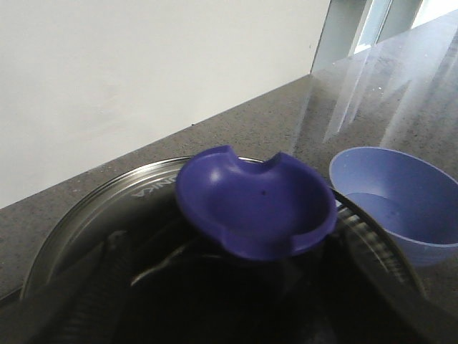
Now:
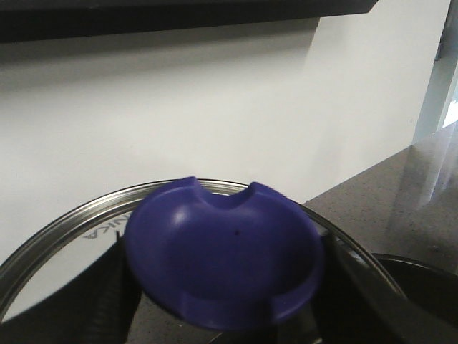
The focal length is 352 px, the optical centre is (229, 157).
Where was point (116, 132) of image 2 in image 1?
out of view
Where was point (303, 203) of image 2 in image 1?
[188, 128]
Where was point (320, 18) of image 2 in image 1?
out of view
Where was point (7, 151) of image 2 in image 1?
out of view
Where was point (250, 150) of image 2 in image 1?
[106, 51]
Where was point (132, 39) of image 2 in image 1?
out of view
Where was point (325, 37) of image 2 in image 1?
out of view
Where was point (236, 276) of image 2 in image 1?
moved
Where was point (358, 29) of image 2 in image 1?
out of view
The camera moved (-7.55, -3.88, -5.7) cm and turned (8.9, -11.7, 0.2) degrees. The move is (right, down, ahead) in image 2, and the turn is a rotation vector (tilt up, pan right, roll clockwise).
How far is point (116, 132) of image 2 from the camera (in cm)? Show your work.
In image 1: out of view, so can't triangulate
Depth by eye ≈ 31.8 cm
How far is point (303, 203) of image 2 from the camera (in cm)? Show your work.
In image 1: (188, 128)
Lens distortion: small
Corrected for the turn = (188, 128) rotated by (-8.9, 11.7, -0.2) degrees = (260, 183)
Shift in x = 260 - 303 = -43 px
Pixels from centre = 260 - 229 = 31 px
Depth = (focal length * move right - pixels from centre * move ahead) / shift = (352 * (-7.55) - 31 * (-5.7)) / (-43) = (-2657.6 - (-176.7)) / (-43) = -2480.9 / (-43) = 57.7 cm
